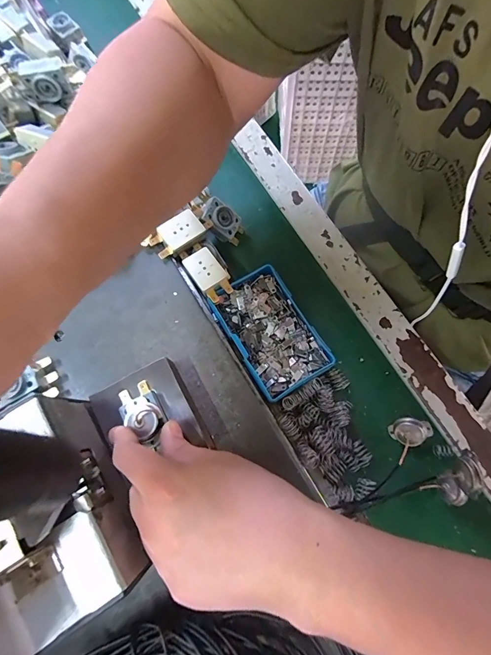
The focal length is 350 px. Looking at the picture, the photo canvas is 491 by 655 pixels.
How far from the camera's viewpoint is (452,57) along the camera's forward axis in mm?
192

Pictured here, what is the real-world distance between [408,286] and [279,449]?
0.209 metres

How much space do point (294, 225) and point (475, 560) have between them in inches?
12.25

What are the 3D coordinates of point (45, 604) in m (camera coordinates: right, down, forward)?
(-0.108, 0.150, 0.195)

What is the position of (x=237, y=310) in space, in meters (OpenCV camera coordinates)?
(-0.007, -0.016, 0.336)

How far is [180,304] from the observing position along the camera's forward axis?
0.324 meters

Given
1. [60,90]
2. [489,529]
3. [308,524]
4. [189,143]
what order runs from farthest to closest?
1. [60,90]
2. [489,529]
3. [189,143]
4. [308,524]

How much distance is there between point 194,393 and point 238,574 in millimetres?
152

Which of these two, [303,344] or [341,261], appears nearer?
[303,344]

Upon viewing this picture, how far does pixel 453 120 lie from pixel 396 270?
0.515ft

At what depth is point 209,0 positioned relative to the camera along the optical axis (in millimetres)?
198

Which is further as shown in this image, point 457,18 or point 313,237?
point 313,237

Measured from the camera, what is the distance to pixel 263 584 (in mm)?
166

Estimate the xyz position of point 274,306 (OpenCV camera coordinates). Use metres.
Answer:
(0.029, -0.020, 0.335)

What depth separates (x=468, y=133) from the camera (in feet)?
0.698

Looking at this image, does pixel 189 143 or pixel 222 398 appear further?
pixel 222 398

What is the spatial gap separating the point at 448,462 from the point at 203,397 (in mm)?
222

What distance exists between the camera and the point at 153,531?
0.629 feet

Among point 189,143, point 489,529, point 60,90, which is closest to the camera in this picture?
point 189,143

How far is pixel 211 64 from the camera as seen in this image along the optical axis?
0.733ft

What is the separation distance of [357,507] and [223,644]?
4.82 inches

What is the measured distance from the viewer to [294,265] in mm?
361

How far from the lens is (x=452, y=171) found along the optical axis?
0.799ft
